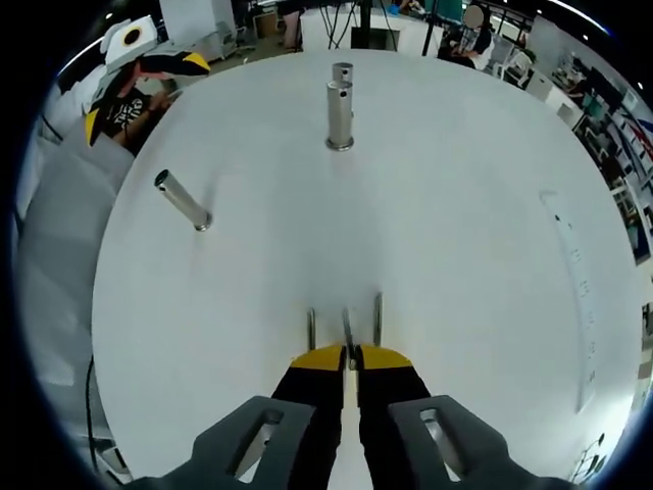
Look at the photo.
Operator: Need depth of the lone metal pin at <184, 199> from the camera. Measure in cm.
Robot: 12.2
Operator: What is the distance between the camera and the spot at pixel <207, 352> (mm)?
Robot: 116
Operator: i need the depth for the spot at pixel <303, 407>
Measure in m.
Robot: 0.056
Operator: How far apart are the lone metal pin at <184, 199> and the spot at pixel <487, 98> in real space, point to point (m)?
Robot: 0.493
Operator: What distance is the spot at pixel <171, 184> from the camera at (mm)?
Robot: 106
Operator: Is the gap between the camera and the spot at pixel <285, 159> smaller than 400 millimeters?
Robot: Yes
